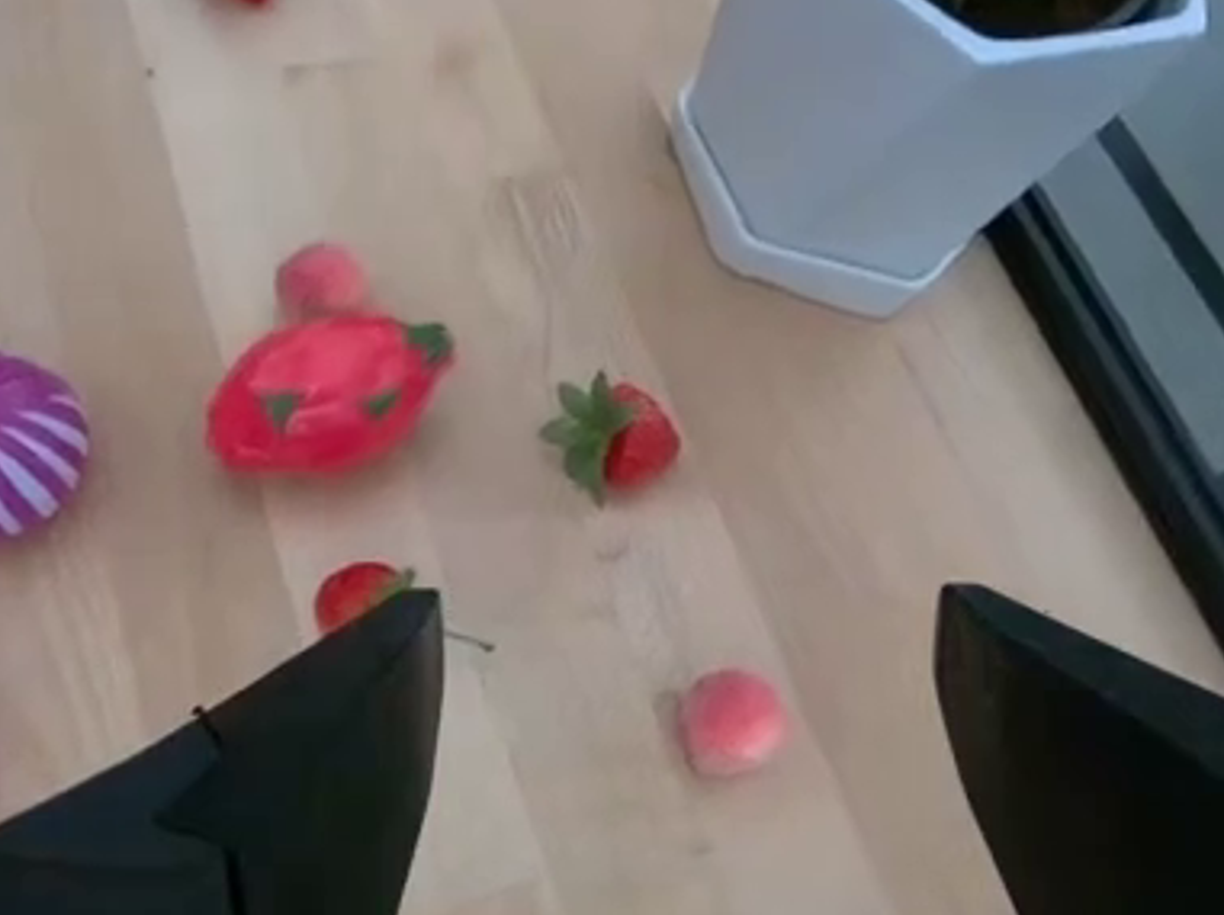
how wide would u say the strawberry at (x=615, y=431) is
Answer in centimetres. Maybe 3.5 cm.
How wide is the red fruit at (x=319, y=396), for grasping purposes? Answer in centimetres. Roughly 6.2 cm.
Would you mind estimating how wide the pink ball at (x=734, y=720) is? Answer in centimetres. 3.0 cm
